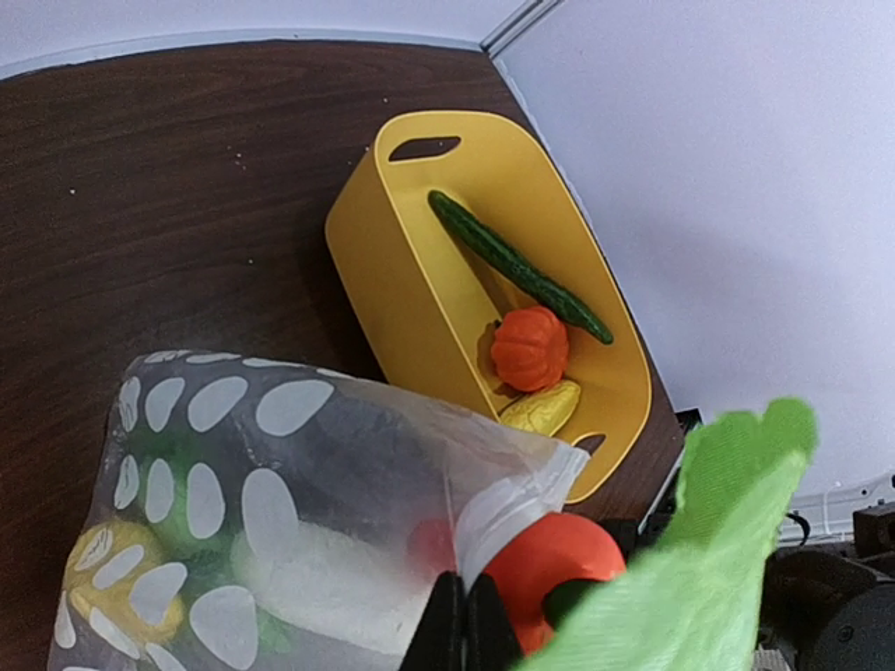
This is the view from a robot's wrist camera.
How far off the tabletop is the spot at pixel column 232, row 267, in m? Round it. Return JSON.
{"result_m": 0.00}

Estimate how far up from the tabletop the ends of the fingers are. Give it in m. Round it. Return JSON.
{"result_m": 0.24}

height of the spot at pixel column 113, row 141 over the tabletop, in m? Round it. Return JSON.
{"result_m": 0.00}

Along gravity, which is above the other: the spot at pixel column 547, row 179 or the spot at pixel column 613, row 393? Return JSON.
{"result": "spot at pixel column 547, row 179"}

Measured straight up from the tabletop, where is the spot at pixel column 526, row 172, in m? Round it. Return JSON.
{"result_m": 0.09}

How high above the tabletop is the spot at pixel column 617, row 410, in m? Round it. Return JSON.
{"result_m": 0.09}

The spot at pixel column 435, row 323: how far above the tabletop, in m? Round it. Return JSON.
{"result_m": 0.11}

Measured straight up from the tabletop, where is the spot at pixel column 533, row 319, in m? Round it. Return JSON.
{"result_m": 0.06}

